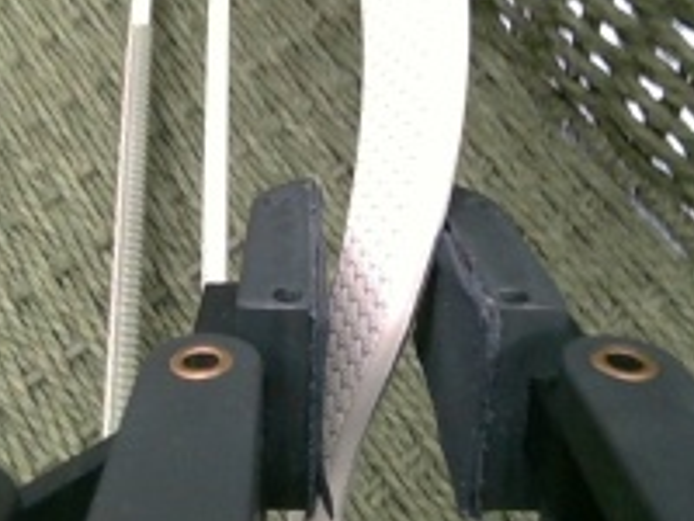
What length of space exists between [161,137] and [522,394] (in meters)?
0.169

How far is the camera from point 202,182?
0.216 m

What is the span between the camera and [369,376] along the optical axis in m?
0.089

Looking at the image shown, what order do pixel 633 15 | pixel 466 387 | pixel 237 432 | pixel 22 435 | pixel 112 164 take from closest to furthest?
pixel 237 432
pixel 466 387
pixel 633 15
pixel 22 435
pixel 112 164

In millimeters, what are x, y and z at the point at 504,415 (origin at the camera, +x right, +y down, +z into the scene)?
(16, 16, 80)

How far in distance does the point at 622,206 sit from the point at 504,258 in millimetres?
137

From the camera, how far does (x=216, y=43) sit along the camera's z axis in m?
0.227

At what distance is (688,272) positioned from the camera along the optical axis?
203 millimetres

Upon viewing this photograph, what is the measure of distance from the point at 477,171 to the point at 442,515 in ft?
0.301

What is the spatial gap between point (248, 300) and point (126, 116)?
163mm

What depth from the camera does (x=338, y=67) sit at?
0.225 metres

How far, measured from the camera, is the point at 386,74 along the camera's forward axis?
0.087 metres

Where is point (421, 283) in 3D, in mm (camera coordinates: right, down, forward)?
(8, 2, 89)

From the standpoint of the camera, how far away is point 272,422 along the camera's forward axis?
79 millimetres

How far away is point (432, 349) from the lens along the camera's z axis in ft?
0.309

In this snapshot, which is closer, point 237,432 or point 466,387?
point 237,432

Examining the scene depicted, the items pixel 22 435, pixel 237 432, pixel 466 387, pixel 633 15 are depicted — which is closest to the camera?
pixel 237 432

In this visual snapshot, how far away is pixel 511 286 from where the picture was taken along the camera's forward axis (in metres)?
0.081

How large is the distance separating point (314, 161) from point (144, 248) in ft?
0.180

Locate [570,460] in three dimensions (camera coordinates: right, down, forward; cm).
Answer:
(2.1, 1.9, 7.4)

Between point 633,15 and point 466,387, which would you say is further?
point 633,15

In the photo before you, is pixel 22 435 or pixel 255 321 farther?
pixel 22 435

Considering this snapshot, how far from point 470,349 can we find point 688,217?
14.4cm
